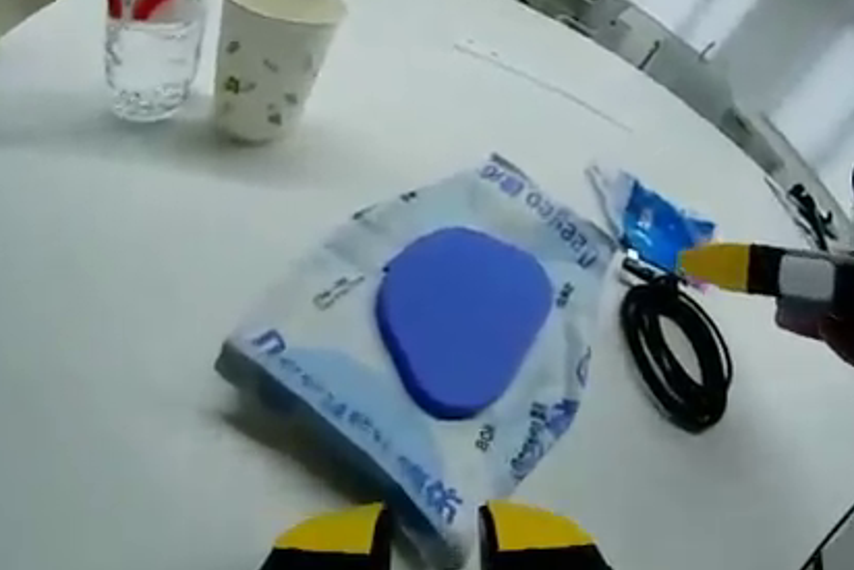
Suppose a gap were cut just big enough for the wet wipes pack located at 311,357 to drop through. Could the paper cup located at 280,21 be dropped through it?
Yes.
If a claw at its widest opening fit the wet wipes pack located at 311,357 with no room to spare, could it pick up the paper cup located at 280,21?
Yes.
